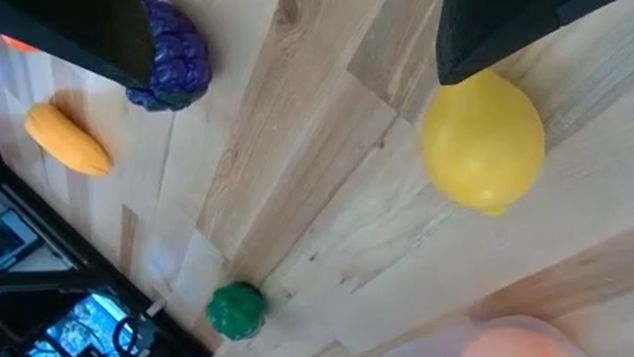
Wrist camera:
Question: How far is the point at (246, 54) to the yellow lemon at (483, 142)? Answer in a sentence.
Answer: That's roughly 0.146 m.

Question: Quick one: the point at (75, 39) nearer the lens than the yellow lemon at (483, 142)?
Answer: Yep

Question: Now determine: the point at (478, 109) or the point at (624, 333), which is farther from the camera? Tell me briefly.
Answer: Probably the point at (624, 333).

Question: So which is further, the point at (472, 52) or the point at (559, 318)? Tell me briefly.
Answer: Farther: the point at (559, 318)

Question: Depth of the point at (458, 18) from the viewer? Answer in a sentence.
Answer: It's 0.089 m away.

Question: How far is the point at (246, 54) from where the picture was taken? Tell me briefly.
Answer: Approximately 0.249 m.

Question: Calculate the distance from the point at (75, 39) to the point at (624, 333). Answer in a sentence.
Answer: I'd say 0.245 m.

